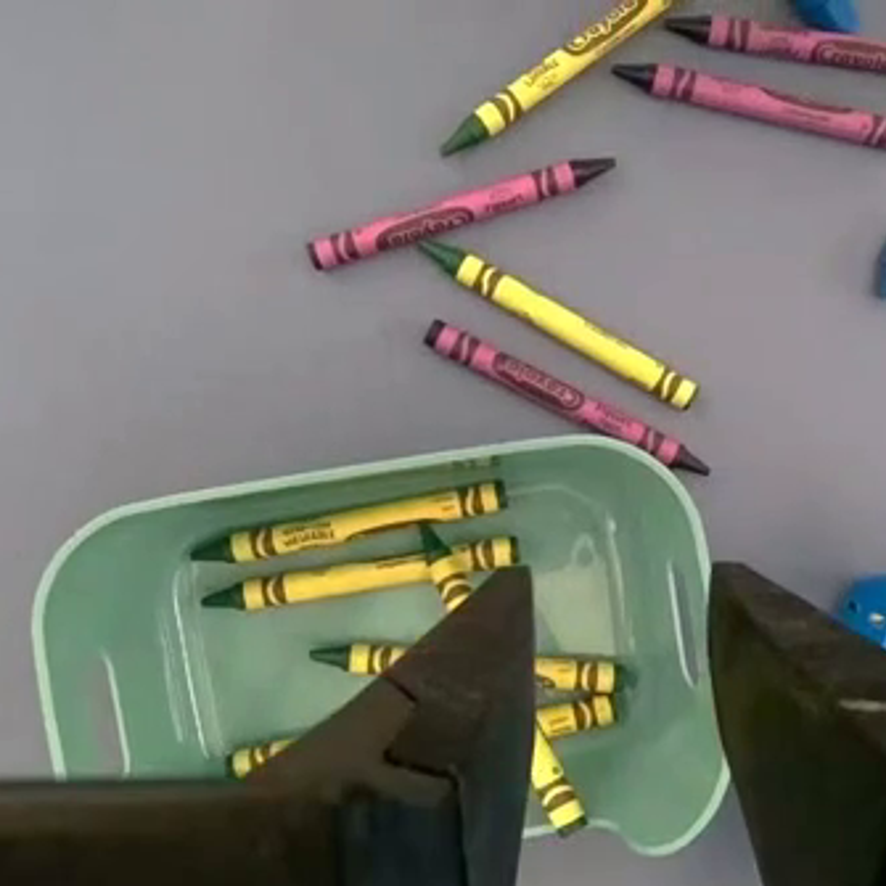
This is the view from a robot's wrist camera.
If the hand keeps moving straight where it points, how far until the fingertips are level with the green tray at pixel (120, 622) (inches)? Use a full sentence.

Projected onto the approach axis, the distance from the fingertips to the green tray at pixel (120, 622) comes to 4.0 inches.

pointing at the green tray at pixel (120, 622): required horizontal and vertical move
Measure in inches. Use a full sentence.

For a straight-on approach to the green tray at pixel (120, 622), shift the end effector 4.7 inches to the left and 2.4 inches down.

